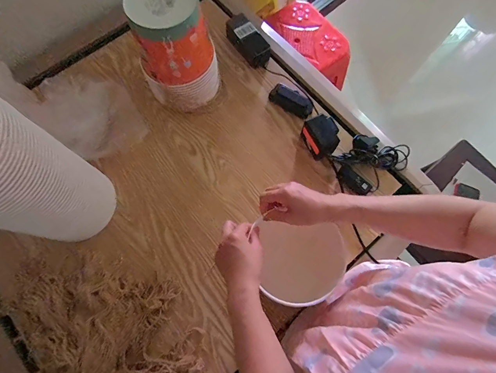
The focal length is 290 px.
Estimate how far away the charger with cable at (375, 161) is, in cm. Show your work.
Endpoints: (350, 190), (407, 145)
Real span ≈ 16.3 cm
Span in the image = √((407 − 350)² + (190 − 145)²) = 73 px
Distance from the camera = focal length × real span ÷ span in the image = 290 × 16.3 ÷ 73 = 64.8 cm
